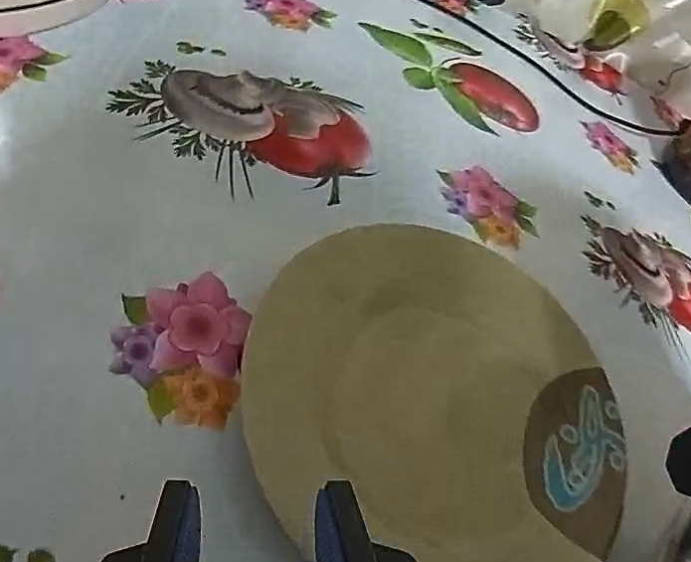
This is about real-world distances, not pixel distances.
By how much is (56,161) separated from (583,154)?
0.319m

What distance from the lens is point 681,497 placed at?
239mm

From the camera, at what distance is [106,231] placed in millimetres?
206

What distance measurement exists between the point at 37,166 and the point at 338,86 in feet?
0.541

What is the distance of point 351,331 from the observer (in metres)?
0.206

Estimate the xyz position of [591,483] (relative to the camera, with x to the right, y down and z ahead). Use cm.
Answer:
(9.1, 7.0, 20.2)

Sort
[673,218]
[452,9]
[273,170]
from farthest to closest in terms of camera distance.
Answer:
[452,9] > [673,218] > [273,170]

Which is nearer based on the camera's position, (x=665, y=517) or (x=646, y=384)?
(x=665, y=517)

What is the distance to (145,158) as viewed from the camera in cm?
23.4

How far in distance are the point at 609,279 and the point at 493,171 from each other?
84 millimetres

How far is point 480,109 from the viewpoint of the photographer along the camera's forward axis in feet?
1.177

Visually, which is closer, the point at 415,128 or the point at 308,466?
the point at 308,466

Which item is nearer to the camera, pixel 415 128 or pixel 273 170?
pixel 273 170

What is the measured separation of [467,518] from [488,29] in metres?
0.387

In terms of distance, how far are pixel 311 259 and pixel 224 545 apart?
0.323 feet

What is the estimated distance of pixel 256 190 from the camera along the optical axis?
24.5 cm

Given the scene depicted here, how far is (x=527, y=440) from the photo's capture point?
0.211 meters

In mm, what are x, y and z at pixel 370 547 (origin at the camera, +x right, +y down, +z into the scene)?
(5, 43, 93)

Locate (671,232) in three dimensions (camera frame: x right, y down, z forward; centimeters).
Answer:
(22.4, -3.8, 37.7)

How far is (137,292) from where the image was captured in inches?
7.72

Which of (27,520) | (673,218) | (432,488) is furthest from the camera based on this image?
(673,218)

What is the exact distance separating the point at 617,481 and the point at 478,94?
0.254m

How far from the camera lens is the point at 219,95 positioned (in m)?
0.274
